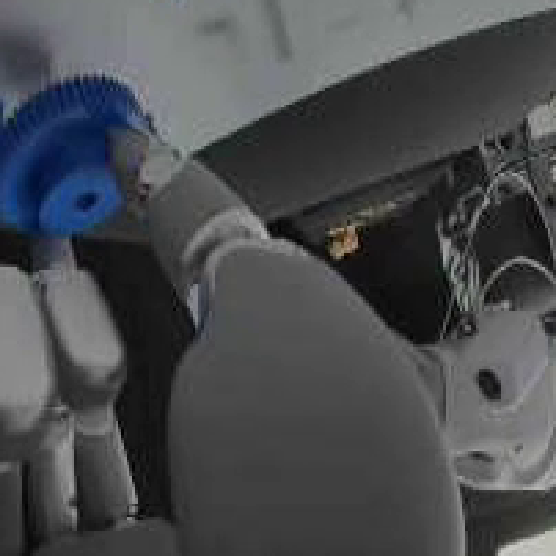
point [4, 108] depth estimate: 122 millimeters
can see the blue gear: yes
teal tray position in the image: teal tray not visible
